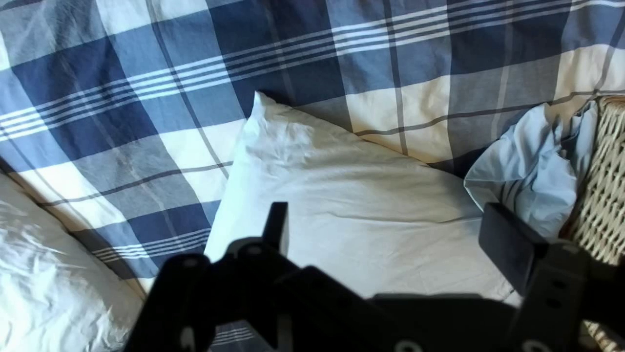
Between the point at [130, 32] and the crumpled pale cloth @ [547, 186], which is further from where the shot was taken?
Looks like the crumpled pale cloth @ [547, 186].
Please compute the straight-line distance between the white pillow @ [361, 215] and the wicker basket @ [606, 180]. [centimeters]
Roughly 38.2 centimeters.
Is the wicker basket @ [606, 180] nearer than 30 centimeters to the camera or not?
nope
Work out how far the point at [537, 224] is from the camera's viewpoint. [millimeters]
Its depth is about 593 millimeters.
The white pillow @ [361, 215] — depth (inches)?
About 23.5 inches.
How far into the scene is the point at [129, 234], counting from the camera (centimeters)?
Close to 70.3 centimeters.
